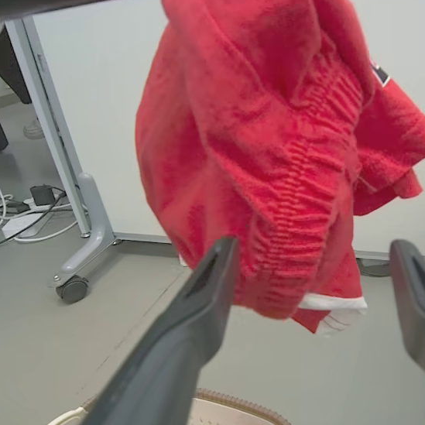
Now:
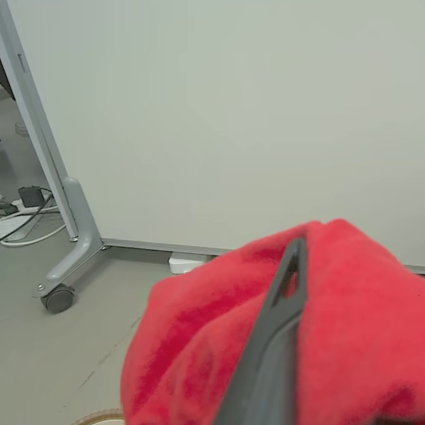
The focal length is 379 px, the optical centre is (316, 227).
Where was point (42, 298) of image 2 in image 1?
[58, 288]
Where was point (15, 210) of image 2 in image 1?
[26, 208]
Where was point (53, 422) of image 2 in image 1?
[72, 402]
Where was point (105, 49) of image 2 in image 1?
[122, 49]
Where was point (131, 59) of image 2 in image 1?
[146, 59]
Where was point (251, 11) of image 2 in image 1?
hidden
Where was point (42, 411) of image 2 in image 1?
[61, 392]
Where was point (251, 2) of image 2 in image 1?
hidden
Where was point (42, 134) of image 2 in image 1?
[59, 131]
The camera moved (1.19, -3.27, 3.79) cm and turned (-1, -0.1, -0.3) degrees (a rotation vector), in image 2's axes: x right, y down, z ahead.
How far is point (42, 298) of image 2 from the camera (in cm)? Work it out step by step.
In image 1: (58, 288)
Lens distortion: too large to triangulate
Depth ~ 79.4 cm
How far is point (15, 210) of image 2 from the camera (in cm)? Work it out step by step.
In image 1: (26, 208)
Lens distortion: too large to triangulate
Depth ~ 118.9 cm
